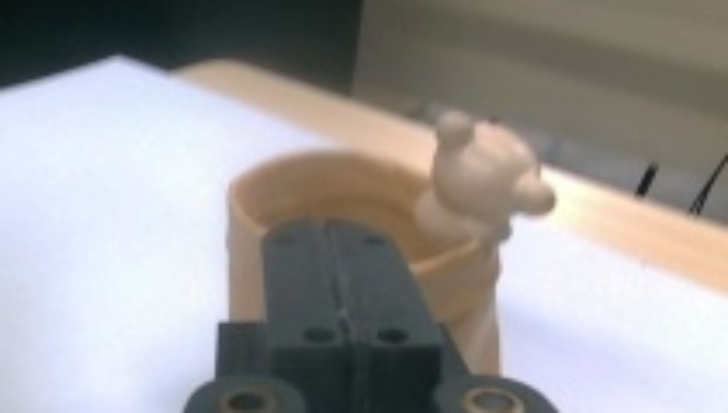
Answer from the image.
Query: the depth at pixel (154, 185)?
1. 38.1 cm
2. 62.0 cm
Result: 1.
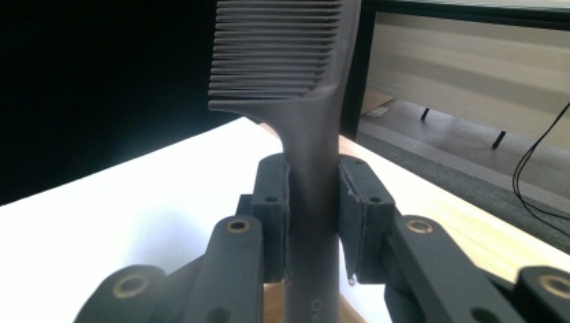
Query: the depth at pixel (261, 221)?
1. 7.4 cm
2. 5.1 cm
Result: 1.
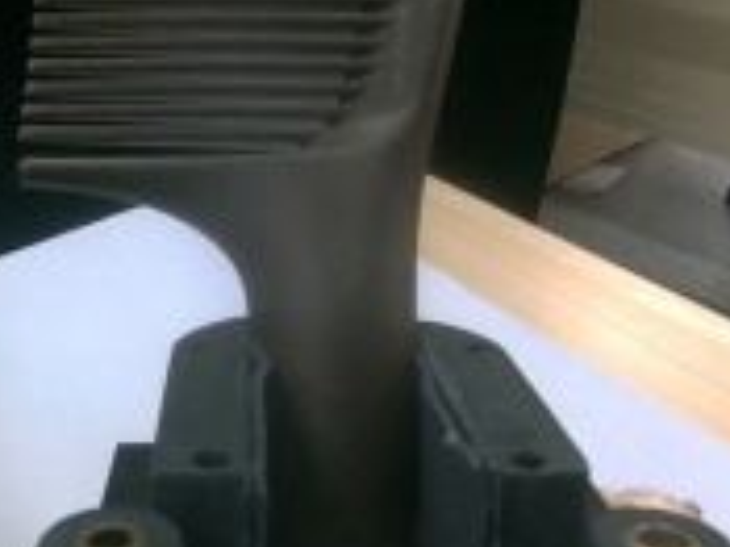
Query: the depth at pixel (244, 48)?
1. 9.2 cm
2. 17.1 cm
Result: 1.
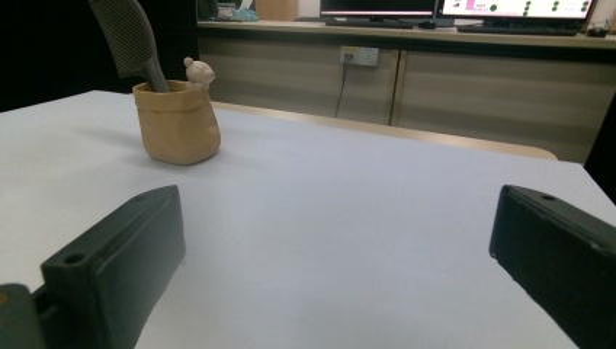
Query: the depth at pixel (472, 45)?
1. 77.5 cm
2. 125.2 cm
Result: 2.
